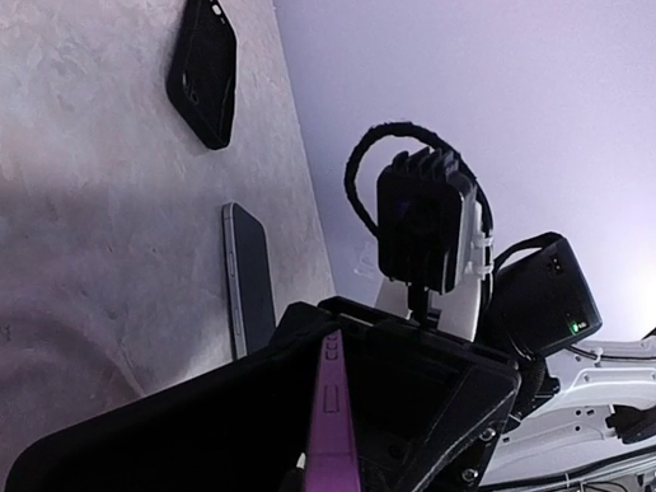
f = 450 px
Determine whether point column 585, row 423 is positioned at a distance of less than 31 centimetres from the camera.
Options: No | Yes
No
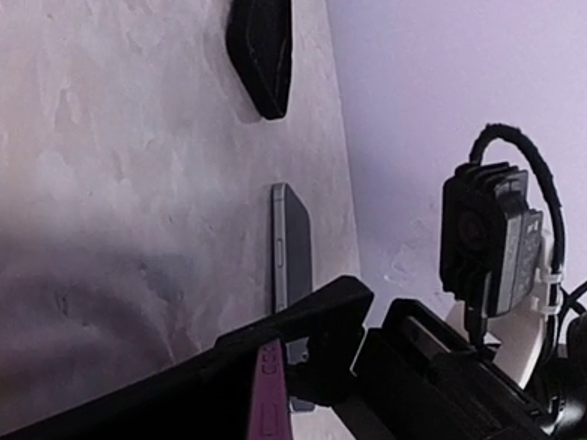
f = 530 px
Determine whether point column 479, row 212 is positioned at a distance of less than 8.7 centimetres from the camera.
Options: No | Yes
No
